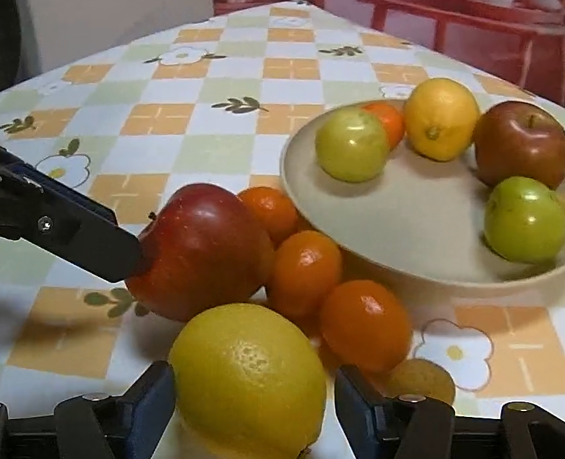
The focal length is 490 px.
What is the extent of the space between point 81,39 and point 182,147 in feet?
3.657

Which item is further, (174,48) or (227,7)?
(227,7)

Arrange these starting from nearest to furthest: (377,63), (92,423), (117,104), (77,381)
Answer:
(92,423) < (77,381) < (117,104) < (377,63)

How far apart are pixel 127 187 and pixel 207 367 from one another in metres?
0.215

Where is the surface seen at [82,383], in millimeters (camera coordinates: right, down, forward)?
(-91, 70, 206)

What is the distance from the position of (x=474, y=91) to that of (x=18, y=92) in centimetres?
47.2

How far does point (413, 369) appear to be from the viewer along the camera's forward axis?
0.612 ft

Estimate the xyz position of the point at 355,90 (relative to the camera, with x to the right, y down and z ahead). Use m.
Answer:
(0.066, -0.126, 0.438)

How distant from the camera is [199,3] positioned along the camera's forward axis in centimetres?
117.0

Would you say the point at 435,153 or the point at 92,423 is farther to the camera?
the point at 435,153

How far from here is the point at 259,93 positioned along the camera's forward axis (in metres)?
0.435

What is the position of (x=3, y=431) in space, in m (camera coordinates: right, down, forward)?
(-0.049, 0.035, 0.072)

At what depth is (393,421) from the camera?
98 millimetres

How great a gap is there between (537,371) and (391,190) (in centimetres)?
14.6

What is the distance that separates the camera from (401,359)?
19.7 cm

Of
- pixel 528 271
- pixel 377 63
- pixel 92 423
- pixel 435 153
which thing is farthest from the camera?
pixel 377 63

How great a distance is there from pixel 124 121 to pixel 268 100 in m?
0.124

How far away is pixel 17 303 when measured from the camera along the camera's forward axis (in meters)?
0.244

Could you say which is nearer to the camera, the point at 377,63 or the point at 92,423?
the point at 92,423

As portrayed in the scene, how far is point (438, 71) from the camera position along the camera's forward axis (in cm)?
48.5

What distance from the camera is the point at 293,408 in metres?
0.137

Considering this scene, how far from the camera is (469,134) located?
0.308 meters

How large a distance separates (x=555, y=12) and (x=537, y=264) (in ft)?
2.751
